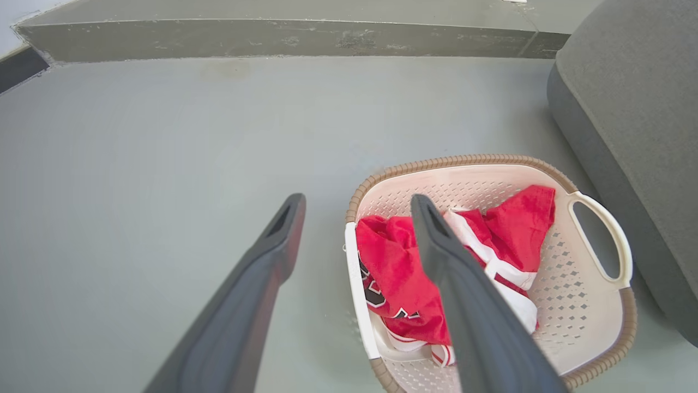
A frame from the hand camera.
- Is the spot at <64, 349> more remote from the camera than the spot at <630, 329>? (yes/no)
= yes
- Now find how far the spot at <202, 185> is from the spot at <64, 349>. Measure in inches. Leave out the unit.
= 9.9
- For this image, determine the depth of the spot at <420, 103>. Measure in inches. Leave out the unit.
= 21.2
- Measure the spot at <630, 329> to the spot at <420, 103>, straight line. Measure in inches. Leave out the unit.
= 17.6
